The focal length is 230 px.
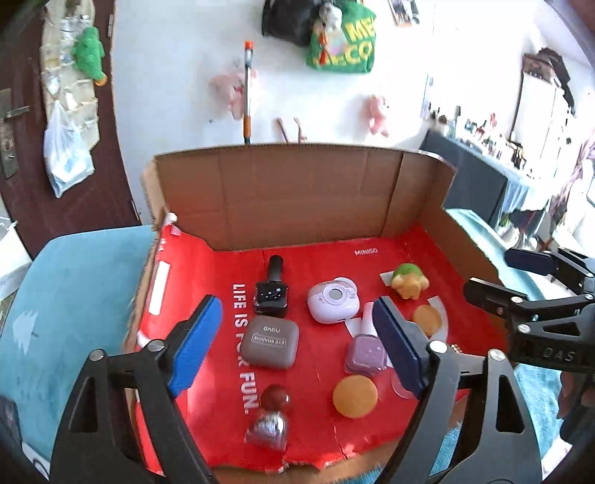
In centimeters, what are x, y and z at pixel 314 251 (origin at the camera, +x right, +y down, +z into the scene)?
(2.5, 1.8, 30.1)

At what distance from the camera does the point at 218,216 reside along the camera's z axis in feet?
0.836

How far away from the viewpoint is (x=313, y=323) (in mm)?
219

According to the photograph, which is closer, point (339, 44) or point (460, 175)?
point (339, 44)

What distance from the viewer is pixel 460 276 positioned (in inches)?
9.48

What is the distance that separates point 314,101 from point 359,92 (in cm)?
26.0

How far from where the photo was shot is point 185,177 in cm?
21.5

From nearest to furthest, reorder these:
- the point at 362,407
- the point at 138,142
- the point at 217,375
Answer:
1. the point at 362,407
2. the point at 217,375
3. the point at 138,142

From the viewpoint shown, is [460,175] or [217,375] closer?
[217,375]

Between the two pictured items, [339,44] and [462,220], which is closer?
[462,220]

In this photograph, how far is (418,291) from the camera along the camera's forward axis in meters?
0.227

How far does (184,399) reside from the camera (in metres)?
0.134

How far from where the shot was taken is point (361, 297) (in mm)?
249

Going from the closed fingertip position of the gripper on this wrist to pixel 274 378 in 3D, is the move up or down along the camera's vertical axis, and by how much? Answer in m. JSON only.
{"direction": "down", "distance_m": 0.088}

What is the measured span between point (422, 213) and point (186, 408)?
37.7 centimetres

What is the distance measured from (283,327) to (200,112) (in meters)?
1.098

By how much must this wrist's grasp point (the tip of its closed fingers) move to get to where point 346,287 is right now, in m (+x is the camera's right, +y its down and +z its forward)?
(0.052, 0.017, 0.096)

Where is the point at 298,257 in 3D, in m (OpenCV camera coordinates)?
(0.003, 0.025, 0.289)

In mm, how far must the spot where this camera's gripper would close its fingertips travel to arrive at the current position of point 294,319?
102

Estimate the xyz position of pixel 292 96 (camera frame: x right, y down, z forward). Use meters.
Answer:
(-0.012, -0.689, 0.969)

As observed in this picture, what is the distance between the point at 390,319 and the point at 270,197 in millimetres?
196

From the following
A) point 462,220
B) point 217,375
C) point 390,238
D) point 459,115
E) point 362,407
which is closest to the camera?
point 362,407

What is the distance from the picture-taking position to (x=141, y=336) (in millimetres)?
137

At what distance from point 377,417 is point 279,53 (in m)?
1.209

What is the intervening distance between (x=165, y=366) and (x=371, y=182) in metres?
0.269

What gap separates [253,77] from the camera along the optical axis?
0.825 m

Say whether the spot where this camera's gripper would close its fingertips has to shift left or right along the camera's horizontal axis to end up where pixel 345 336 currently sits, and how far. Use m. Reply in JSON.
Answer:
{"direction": "right", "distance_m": 0.050}
